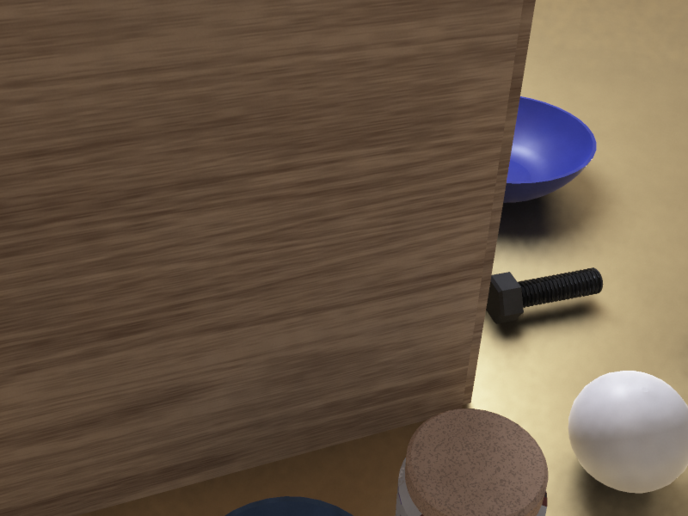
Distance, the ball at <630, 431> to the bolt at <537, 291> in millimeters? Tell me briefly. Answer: Straight line: 159mm.
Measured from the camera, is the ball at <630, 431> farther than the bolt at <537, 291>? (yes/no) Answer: no
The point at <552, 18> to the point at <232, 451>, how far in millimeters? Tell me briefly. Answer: 832mm
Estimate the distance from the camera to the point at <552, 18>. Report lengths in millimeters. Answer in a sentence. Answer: I'd say 1029mm.
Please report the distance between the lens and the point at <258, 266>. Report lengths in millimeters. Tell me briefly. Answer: Roughly 347mm.
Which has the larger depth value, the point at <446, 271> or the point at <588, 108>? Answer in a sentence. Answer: The point at <588, 108> is farther.
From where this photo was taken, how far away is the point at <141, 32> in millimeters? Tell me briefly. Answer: Around 267mm.
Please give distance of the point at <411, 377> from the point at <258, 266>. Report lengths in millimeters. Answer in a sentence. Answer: That's roughly 134mm.
